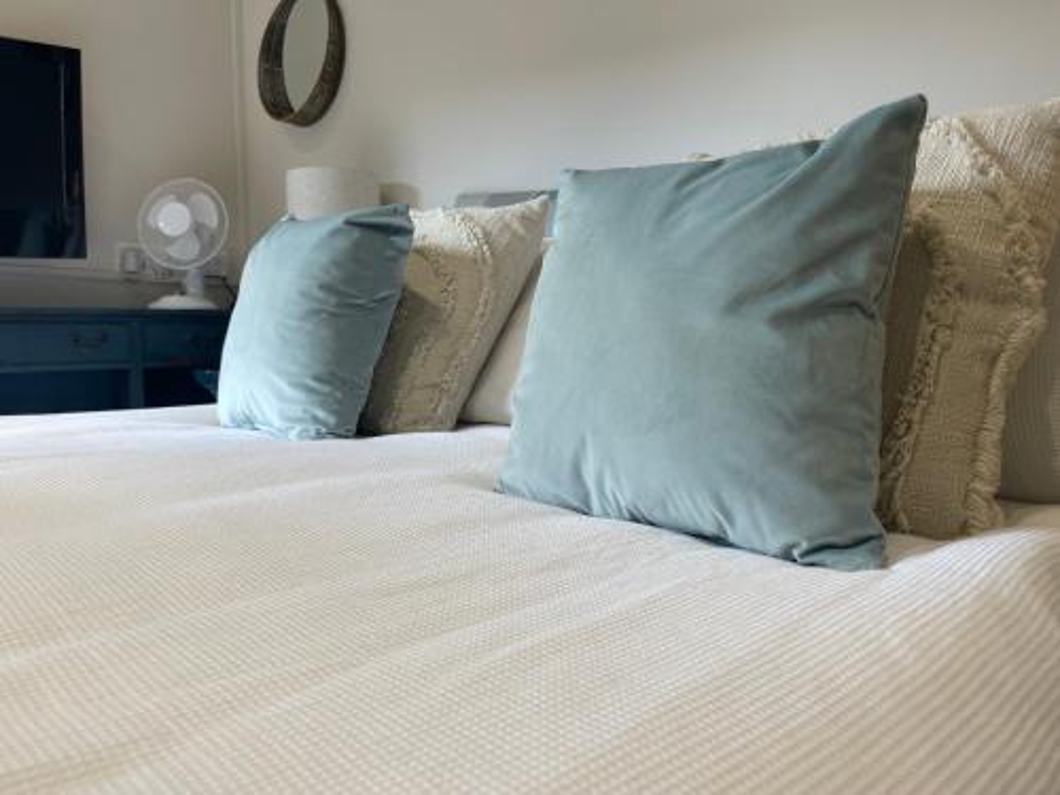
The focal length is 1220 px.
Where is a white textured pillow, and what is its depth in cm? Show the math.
Location: (452, 312)
Edge pixels: (391, 431), (507, 206)
Size in pixels = √((507 - 391)² + (431 - 206)²) = 253 px
Real size ≈ 40.3 cm
Distance = focal length · real size / size in pixels = 1220 · 40.3 / 253 = 194.3 cm
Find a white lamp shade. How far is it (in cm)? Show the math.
Location: (329, 191)
Edge pixels: (287, 193), (378, 187)
Size in pixels = √((378 - 287)² + (193 - 187)²) = 91 px
Real size ≈ 20.1 cm
Distance = focal length · real size / size in pixels = 1220 · 20.1 / 91 = 269.5 cm
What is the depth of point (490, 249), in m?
1.952
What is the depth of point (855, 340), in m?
1.412
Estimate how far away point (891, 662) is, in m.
1.226
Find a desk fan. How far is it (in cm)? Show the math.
Location: (183, 236)
Edge pixels: (183, 179), (187, 308)
Size in pixels = √((187 - 183)² + (308 - 179)²) = 129 px
Real size ≈ 30.8 cm
Distance = focal length · real size / size in pixels = 1220 · 30.8 / 129 = 291.3 cm
